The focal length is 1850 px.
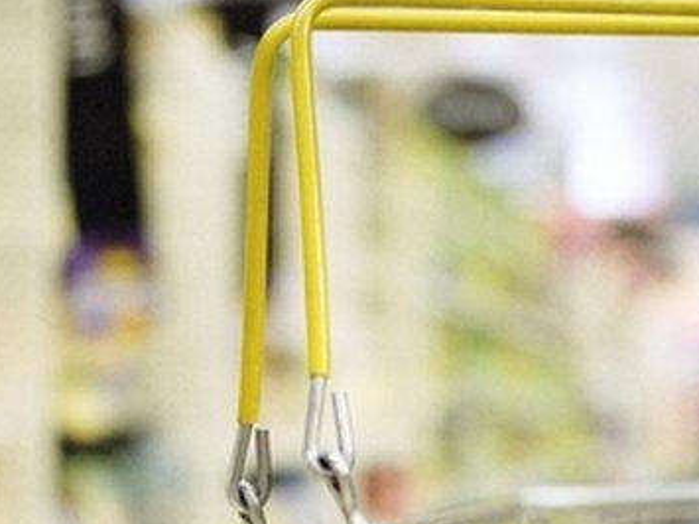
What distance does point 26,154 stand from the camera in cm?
379

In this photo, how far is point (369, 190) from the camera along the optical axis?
6.39 meters

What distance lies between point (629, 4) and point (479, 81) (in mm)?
7047

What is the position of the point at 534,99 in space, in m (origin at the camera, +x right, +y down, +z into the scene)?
(0.98, -0.86, 9.80)

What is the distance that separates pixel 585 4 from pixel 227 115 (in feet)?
12.9

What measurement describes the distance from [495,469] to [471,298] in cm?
93

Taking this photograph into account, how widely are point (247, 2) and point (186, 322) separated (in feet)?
3.91

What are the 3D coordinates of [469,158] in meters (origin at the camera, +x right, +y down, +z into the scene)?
(0.55, -0.47, 8.43)

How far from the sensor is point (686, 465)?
14.7 metres

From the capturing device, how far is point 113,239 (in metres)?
3.82

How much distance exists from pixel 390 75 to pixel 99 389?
275cm

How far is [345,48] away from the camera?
8.22 metres

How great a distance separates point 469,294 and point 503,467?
119 cm

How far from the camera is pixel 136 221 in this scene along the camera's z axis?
3.74 meters

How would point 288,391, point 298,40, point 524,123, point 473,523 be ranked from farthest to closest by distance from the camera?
1. point 524,123
2. point 288,391
3. point 298,40
4. point 473,523

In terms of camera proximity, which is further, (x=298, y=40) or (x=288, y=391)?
(x=288, y=391)

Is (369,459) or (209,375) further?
(369,459)

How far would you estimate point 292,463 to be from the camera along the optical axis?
5434mm

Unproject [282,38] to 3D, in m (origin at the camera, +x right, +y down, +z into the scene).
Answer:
(-0.03, -0.10, 0.84)

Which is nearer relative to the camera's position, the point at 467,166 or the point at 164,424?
the point at 164,424

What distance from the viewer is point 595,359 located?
12622 mm

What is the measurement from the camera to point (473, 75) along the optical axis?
798cm

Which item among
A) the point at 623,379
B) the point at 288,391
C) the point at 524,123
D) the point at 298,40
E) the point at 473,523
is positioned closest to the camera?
the point at 473,523
